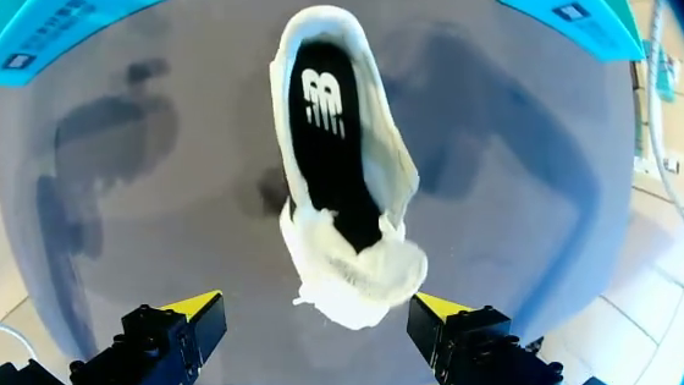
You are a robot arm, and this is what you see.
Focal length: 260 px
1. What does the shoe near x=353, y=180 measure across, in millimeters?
77
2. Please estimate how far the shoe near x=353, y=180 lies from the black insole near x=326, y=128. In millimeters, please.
49
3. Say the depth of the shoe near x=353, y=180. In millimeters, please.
217
